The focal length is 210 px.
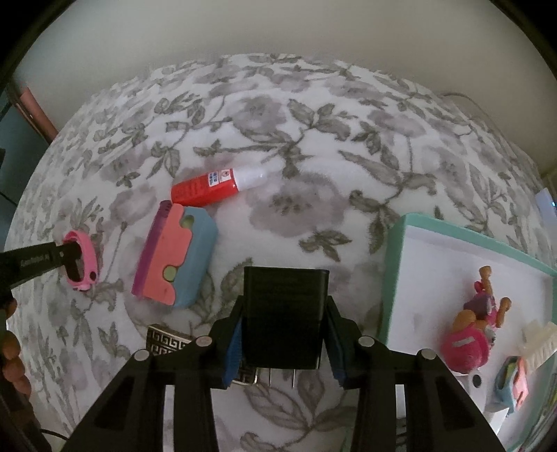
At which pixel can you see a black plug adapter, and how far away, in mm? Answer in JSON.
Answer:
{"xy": [284, 313], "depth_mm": 91}

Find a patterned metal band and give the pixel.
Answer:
(167, 342)

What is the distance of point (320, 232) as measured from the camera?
151 millimetres

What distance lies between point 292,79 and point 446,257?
10.87 inches

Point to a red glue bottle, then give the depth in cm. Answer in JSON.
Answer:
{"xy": [216, 184], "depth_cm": 14.9}

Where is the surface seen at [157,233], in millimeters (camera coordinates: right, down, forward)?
(-95, -9, 144)

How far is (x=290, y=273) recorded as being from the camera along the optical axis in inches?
3.71

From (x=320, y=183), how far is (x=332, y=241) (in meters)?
0.049

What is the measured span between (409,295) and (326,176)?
0.112 meters

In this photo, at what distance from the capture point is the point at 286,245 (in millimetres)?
149

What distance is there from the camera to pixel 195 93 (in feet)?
0.759

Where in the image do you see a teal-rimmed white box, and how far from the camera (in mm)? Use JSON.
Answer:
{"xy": [397, 264], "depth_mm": 112}

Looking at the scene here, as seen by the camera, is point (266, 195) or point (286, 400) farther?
point (266, 195)

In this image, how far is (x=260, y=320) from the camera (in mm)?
91

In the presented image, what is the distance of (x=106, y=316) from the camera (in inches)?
5.35

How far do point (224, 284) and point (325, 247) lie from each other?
0.075 metres

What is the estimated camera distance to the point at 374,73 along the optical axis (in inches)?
9.14

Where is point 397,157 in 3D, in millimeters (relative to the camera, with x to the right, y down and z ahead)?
(110, -83, 170)

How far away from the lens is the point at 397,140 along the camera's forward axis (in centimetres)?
17.7

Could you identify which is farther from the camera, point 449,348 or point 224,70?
point 224,70

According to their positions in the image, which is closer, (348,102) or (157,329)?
(157,329)
